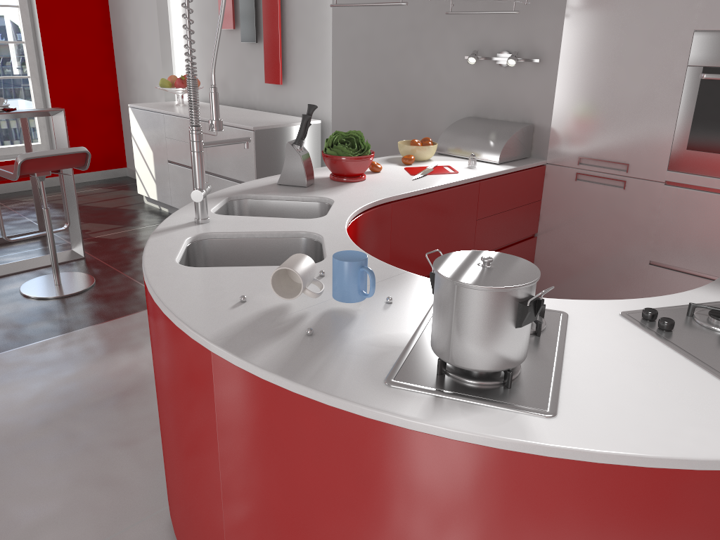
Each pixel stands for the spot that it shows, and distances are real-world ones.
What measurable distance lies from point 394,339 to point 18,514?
152cm

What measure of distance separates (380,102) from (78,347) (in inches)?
89.7

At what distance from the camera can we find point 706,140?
270 centimetres

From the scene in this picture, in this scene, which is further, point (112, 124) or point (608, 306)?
point (112, 124)

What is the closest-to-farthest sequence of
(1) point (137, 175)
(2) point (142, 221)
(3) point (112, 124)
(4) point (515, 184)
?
(4) point (515, 184), (2) point (142, 221), (1) point (137, 175), (3) point (112, 124)

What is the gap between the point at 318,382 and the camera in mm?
1123

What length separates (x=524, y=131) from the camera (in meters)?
3.19

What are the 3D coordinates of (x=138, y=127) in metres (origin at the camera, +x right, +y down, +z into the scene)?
(-1.90, -1.22, 5.34)

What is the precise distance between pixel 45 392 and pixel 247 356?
75.0 inches

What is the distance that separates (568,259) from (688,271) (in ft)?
1.93

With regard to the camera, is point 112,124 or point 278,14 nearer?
point 278,14

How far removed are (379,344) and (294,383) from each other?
0.71 feet

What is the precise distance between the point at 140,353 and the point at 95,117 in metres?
4.19

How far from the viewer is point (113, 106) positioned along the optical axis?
6462 mm

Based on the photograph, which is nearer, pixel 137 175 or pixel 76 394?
pixel 76 394

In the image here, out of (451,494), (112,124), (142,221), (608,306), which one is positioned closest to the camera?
(451,494)

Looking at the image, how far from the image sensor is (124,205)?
18.4 ft

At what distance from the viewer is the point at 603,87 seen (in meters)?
2.96

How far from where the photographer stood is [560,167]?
3.20m

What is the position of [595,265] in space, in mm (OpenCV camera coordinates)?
(1209, -23, 3195)

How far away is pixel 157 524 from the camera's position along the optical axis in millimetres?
1981

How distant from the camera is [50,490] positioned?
2.12 meters

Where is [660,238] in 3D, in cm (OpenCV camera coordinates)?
(141, -15, 293)
